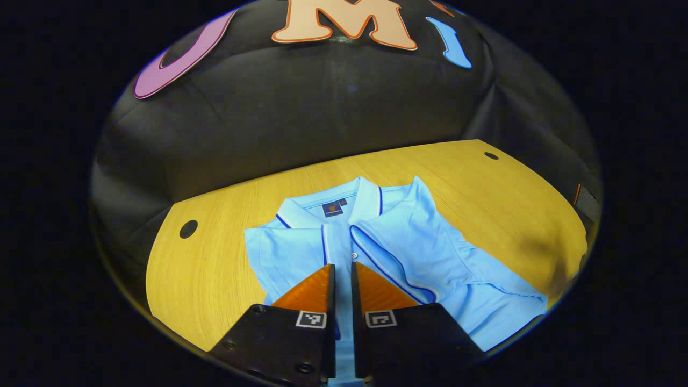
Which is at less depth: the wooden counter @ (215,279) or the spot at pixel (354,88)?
The wooden counter @ (215,279).
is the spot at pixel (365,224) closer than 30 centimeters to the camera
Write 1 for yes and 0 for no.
1
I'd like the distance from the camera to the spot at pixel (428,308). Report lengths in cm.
About 6.3 centimeters.
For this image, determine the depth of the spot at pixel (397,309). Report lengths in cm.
About 6.7 centimeters.
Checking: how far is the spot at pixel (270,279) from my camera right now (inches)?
About 6.2 inches.
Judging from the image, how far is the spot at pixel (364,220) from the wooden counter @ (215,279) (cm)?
About 22.4 centimeters.
